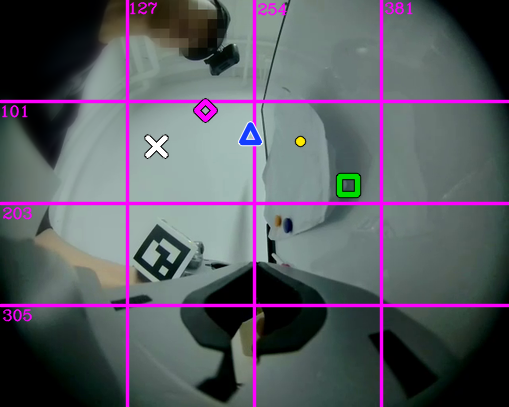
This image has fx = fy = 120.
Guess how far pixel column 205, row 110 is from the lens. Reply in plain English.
Looks like 103.1 centimetres.
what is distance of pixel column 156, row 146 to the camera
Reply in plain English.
Looks like 80.5 centimetres.
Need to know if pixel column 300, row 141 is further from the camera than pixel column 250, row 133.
No
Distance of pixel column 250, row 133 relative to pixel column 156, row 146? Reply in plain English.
roughly 82.3 centimetres
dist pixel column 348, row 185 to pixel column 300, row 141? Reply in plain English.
Roughly 7.9 centimetres in a straight line.
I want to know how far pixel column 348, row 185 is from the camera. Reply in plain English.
Approximately 10.3 centimetres.
